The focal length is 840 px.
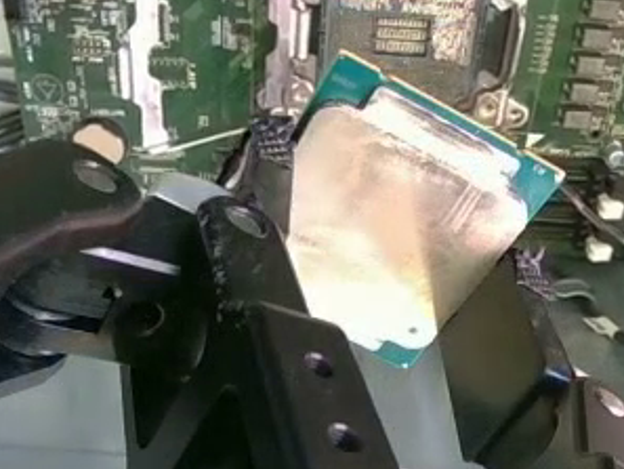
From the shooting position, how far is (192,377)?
9.8 centimetres

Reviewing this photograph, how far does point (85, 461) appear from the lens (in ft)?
0.783

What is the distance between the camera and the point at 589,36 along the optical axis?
0.295 metres

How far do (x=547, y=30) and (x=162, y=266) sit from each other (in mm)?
232

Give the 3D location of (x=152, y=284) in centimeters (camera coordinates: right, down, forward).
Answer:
(-2.0, 0.7, 10.7)

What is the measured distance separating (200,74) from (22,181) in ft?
0.739

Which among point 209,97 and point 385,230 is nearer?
point 385,230

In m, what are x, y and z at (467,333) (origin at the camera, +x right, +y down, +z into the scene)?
(0.028, 0.018, 0.147)

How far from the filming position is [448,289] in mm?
152

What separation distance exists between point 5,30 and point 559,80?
0.690ft

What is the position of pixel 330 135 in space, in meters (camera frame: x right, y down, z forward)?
(0.003, -0.016, 0.137)

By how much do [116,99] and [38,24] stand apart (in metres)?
0.038

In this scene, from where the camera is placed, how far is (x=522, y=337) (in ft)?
0.432

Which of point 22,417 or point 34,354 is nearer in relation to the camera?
point 34,354

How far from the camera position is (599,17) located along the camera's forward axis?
0.292 meters

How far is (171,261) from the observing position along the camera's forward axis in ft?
0.357

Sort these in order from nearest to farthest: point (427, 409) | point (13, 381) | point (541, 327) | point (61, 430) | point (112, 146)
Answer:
point (13, 381)
point (541, 327)
point (61, 430)
point (427, 409)
point (112, 146)

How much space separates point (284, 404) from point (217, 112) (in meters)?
0.255

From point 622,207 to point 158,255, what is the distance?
253 mm

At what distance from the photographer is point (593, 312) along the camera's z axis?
325 millimetres

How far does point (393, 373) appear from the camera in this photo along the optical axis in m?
0.290

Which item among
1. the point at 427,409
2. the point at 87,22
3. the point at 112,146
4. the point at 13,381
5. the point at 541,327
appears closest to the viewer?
the point at 13,381
